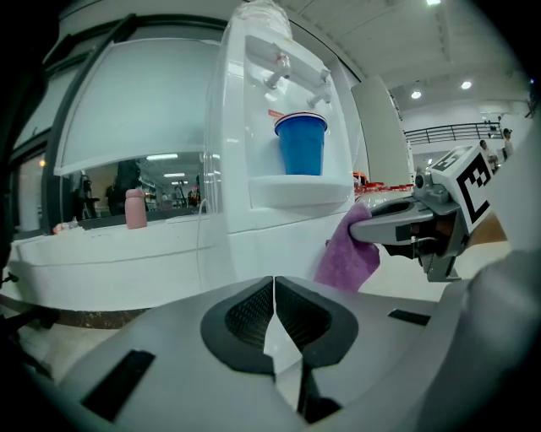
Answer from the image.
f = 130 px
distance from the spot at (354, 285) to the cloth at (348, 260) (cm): 4.0
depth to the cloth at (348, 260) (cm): 15.5
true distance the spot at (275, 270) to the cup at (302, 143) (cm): 16.3
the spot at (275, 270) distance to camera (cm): 15.6
